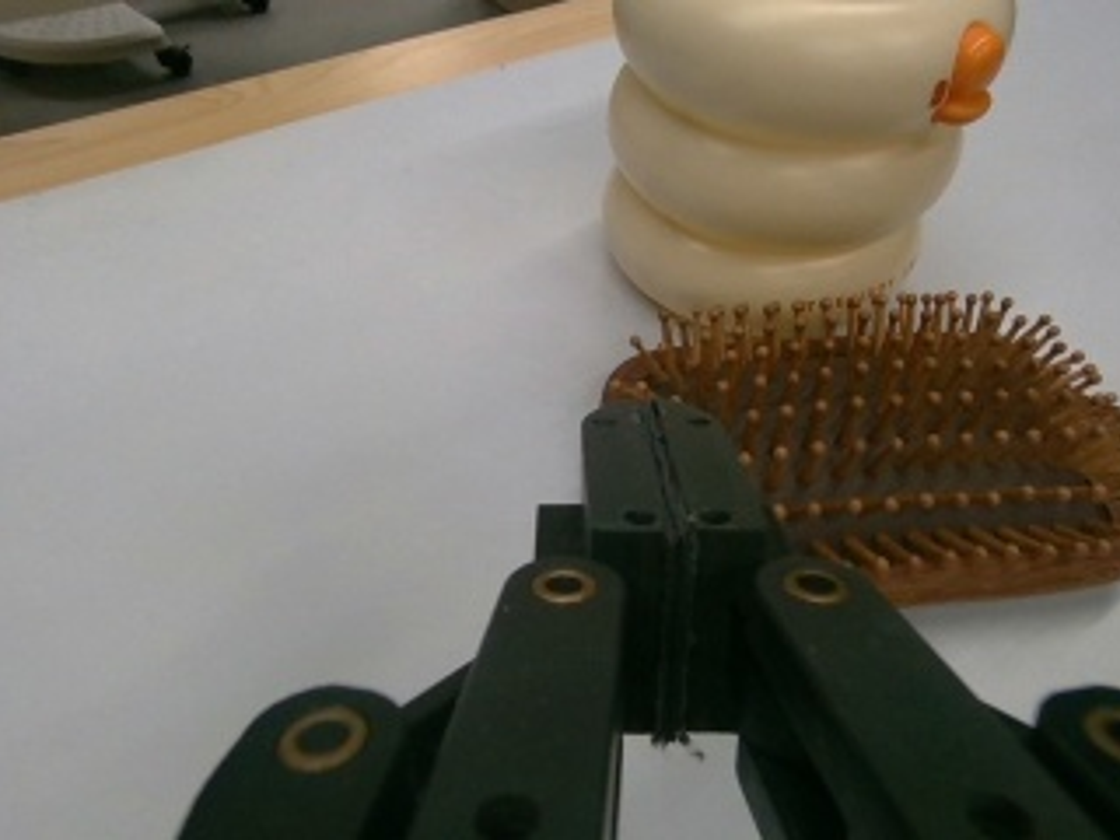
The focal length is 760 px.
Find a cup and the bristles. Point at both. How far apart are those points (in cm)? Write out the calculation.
Cup: at (789, 159), depth ≈ 19.3 cm
Bristles: at (894, 435), depth ≈ 18.4 cm
Offset in the image plane ≈ 7.4 cm
Depth offset = 19.3 - 18.4 = 0.9 cm
Distance = sqrt(offset in the image plane^2 + depth offset^2) = sqrt(7.4^2 + 0.9^2) = 7.5 cm
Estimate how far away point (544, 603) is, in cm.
6.7
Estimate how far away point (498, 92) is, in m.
0.345
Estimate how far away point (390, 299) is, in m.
0.251
